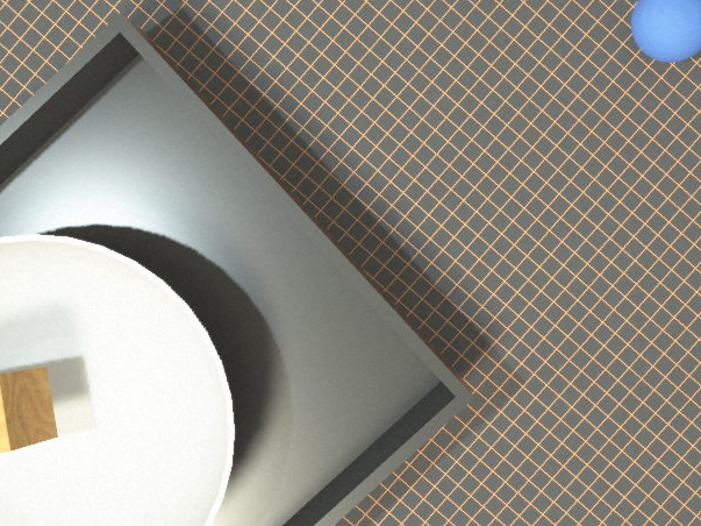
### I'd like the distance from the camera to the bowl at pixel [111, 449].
approximately 70.1 centimeters

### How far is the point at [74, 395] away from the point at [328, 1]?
approximately 26.0 centimeters

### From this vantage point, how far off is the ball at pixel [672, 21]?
approximately 65.4 centimeters

